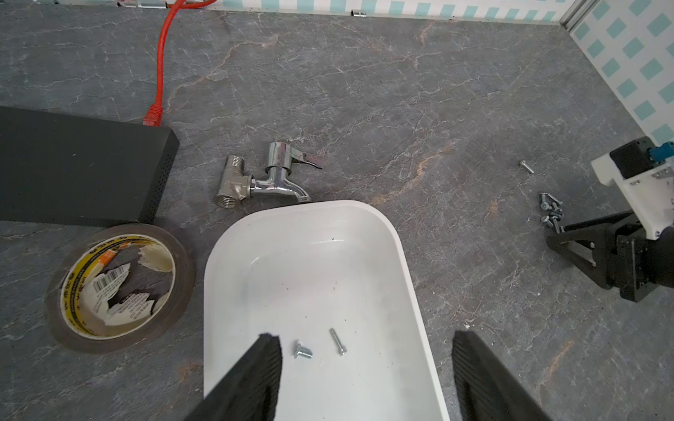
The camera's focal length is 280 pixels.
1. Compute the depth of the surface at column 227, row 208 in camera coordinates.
0.305m
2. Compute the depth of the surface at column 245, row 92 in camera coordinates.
0.373m
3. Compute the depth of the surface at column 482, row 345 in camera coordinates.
0.083m
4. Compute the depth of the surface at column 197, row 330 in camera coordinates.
0.265m
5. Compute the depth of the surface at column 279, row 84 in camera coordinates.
0.387m
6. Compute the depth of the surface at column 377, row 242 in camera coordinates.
0.276m
